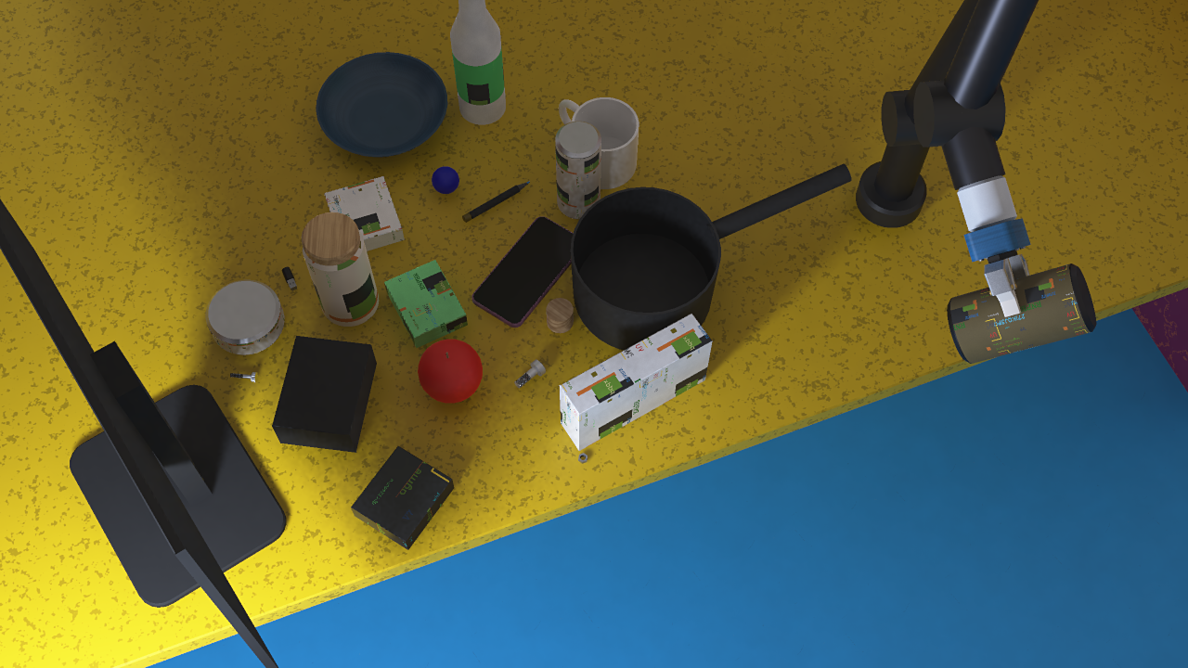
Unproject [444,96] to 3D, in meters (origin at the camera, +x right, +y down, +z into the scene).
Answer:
(-0.189, -0.299, 1.695)

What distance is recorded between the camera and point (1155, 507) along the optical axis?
84.46 inches

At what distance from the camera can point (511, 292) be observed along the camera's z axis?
1586 mm

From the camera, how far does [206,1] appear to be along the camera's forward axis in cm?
180.7

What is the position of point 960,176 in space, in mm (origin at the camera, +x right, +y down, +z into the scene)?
(343, -147, 1258)

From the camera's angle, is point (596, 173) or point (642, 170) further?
point (642, 170)

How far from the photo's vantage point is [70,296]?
5.211ft

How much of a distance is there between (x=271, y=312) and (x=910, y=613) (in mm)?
1100

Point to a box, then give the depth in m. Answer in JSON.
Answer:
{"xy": [325, 393], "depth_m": 1.477}

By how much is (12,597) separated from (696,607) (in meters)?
1.016

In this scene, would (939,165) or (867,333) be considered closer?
(867,333)

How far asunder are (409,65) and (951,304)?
79.8 cm

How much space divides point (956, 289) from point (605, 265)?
420mm

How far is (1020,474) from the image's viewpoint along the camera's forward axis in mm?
2171

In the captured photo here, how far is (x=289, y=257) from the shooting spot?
161.6cm

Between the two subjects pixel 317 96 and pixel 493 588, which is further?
pixel 493 588

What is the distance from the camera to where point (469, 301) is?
5.213 feet

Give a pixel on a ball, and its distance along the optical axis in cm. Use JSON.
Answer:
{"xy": [445, 180], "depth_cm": 163.4}

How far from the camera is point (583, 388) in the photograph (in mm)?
1427
